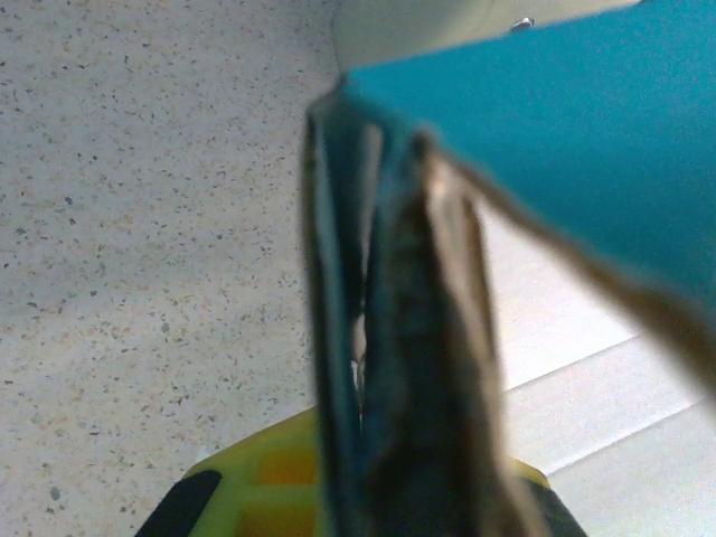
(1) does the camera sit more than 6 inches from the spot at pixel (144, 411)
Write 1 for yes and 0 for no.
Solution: 1
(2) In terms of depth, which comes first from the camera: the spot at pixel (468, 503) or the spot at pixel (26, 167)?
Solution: The spot at pixel (468, 503)
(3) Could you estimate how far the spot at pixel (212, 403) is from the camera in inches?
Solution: Around 9.2 inches
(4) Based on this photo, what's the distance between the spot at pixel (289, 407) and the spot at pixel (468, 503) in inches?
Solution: Around 8.3 inches
